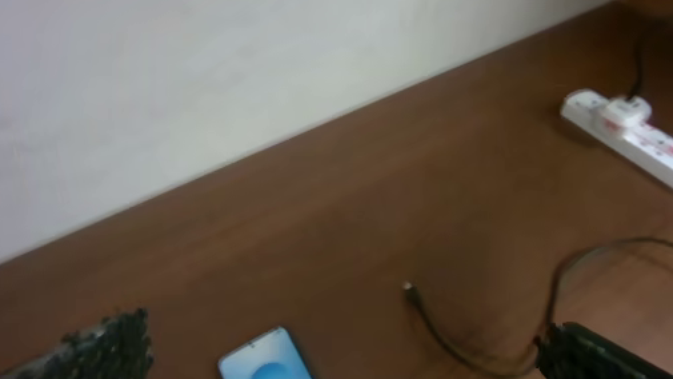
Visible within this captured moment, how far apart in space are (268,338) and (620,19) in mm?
912

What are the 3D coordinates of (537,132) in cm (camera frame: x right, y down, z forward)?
(30.4, -8.6, 63.8)

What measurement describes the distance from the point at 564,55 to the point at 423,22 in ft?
1.01

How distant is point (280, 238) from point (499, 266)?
26.2cm

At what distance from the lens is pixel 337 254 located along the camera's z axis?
516 millimetres

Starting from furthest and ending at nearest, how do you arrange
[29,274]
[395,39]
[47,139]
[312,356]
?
[395,39], [29,274], [47,139], [312,356]

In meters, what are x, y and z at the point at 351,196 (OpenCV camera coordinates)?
(0.020, 0.010, 0.574)

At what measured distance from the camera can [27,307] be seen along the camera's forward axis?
1.616ft

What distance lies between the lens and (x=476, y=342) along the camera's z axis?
435 mm

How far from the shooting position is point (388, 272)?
1.624 ft

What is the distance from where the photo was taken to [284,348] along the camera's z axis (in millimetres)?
437

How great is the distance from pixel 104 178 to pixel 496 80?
616 millimetres

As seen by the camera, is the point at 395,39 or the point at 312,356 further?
the point at 395,39

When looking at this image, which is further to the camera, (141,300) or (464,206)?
(464,206)

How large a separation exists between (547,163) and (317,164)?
12.72 inches

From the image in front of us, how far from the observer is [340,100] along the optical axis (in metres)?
0.67

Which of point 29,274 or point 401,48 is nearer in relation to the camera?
point 29,274

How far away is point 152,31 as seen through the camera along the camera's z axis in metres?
0.46

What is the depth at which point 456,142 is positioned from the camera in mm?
635

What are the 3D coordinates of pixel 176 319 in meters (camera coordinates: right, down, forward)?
(-0.172, 0.140, 0.473)

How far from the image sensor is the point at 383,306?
1.539ft

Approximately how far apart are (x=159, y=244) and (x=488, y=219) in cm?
41.0

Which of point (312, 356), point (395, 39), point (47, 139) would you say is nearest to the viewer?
point (312, 356)
